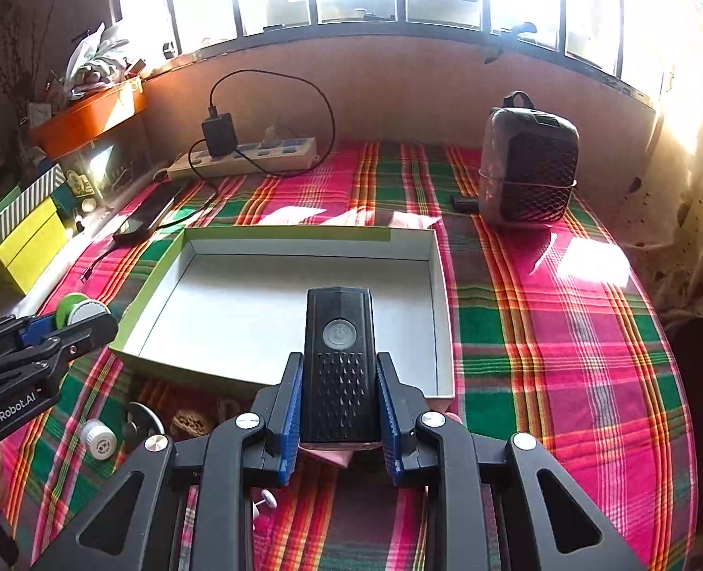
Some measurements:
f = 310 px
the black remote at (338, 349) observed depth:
11.2 cm.
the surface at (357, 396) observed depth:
10.2 cm.
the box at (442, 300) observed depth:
20.5 cm.
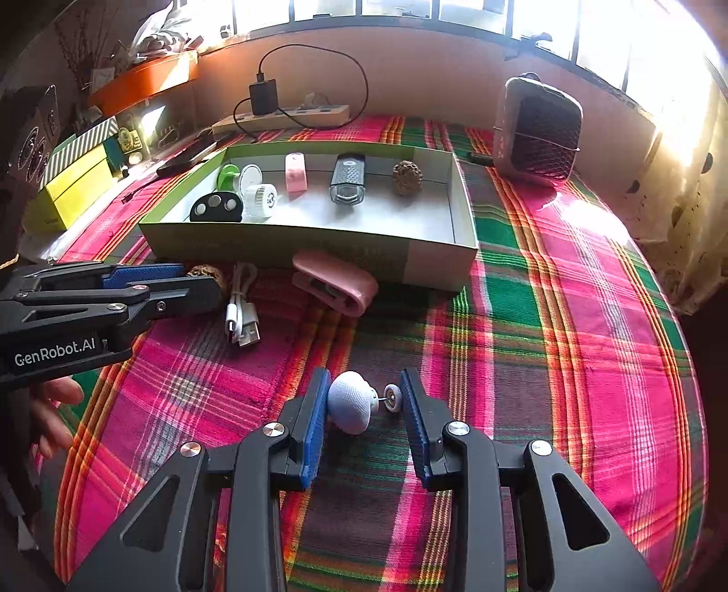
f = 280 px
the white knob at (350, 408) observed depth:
10.1 cm.
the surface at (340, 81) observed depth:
41.9 cm.
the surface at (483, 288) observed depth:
16.8 cm.
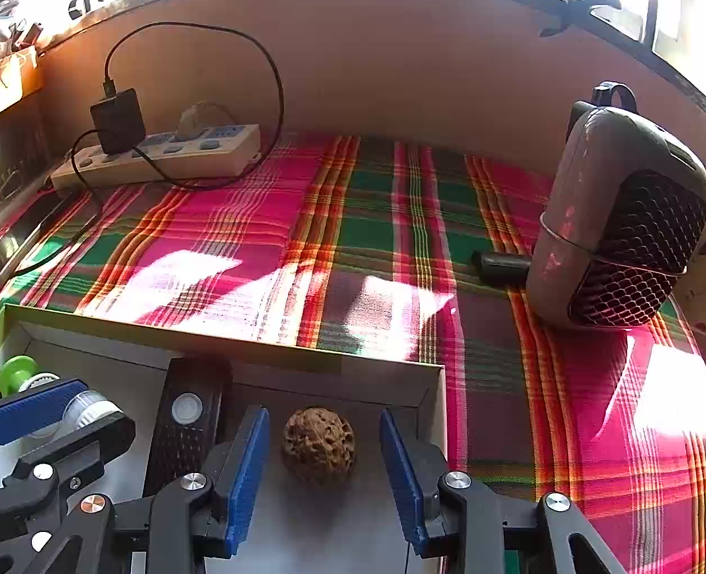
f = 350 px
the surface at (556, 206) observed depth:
15.4 cm.
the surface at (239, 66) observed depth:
32.0 cm.
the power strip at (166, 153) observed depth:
27.8 cm.
